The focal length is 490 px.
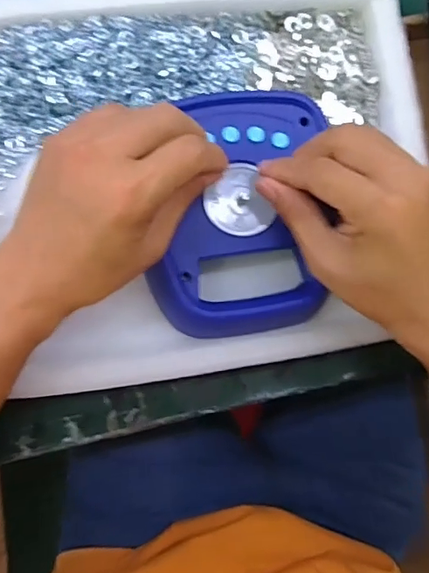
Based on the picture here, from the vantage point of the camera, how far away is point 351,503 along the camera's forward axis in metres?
0.543

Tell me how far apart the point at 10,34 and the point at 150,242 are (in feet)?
0.675

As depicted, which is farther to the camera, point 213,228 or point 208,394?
point 208,394

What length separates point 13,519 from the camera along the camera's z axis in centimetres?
86.6

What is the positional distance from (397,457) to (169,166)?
0.466 meters

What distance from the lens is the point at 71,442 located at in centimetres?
38.4

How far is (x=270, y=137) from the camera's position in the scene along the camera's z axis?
357mm

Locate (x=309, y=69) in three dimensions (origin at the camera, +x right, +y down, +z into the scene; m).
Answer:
(0.078, -0.178, 0.399)

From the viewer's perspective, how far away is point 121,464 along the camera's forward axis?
1.681 feet

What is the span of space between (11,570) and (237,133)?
0.856 m

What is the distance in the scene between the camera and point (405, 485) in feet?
1.869

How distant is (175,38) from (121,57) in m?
0.045

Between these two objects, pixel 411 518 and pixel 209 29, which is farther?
pixel 411 518

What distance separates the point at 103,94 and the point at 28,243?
0.514 ft

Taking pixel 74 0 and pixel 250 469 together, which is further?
pixel 250 469

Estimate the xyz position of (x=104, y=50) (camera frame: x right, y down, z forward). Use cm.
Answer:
(-8.3, -17.9, 36.8)

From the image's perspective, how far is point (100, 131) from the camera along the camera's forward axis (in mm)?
275

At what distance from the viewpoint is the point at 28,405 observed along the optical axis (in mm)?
384

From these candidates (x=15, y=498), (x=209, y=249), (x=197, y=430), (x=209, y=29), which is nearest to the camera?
(x=209, y=249)

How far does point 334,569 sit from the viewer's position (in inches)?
18.14

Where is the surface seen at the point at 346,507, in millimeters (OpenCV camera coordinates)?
(142, 238, 543)

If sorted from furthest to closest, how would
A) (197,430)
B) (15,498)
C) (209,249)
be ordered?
(15,498), (197,430), (209,249)

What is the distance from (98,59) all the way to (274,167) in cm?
16.5
